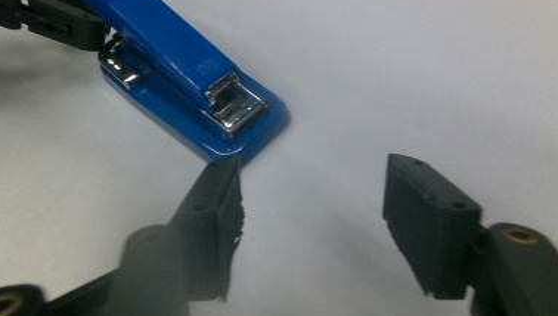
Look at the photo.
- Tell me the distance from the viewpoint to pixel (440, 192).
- It's 75 millimetres away.
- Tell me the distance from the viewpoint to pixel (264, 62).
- It's 200 millimetres away.
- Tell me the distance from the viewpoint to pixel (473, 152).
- It's 147 millimetres away.
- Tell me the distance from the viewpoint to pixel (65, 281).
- It's 140 millimetres away.
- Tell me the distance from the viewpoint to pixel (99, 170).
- It's 171 millimetres away.
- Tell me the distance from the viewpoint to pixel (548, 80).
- It's 163 millimetres away.
